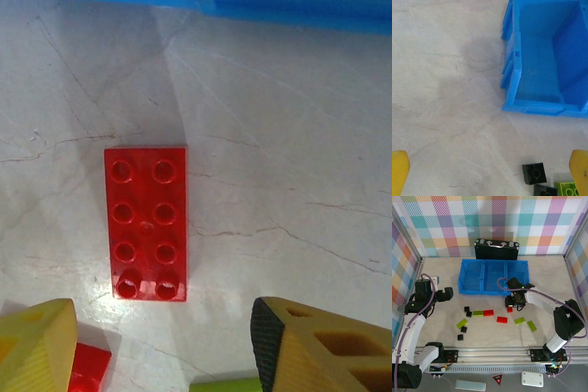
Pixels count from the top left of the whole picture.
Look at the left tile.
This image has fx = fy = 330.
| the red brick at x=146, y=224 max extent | 63 millimetres. |
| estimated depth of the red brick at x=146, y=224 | 130 millimetres. |
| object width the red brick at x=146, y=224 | 31 millimetres. |
